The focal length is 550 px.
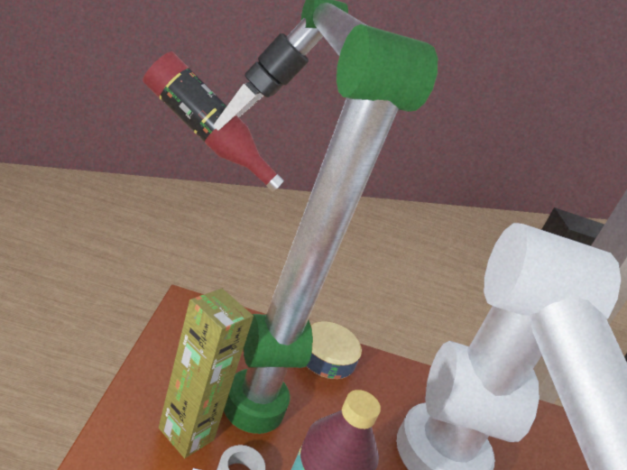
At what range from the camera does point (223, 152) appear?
3.216 feet

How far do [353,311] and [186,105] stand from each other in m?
1.688

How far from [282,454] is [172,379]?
0.159 metres

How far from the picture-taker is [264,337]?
58.0 centimetres

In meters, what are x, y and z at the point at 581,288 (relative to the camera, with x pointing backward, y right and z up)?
(-0.515, 0.252, -0.050)

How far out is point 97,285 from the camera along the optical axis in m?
2.132

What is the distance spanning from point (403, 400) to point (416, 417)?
0.070 m

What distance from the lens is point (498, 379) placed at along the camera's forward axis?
58.4 centimetres

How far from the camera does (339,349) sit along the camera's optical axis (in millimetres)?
754

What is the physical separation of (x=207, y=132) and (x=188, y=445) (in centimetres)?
56.3

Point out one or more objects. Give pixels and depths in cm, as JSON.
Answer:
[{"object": "box", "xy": [204, 370], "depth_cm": 52.8}, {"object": "bottle", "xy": [206, 115], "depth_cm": 95.7}]

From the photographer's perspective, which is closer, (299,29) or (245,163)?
(299,29)

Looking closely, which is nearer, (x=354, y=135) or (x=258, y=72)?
(x=354, y=135)

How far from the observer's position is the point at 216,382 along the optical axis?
54.4 centimetres

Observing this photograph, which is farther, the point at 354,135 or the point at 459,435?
the point at 459,435

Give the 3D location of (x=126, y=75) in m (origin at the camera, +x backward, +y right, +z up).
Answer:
(-2.653, -0.906, 0.776)

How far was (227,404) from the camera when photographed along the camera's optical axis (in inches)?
25.09

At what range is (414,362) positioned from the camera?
2.746ft
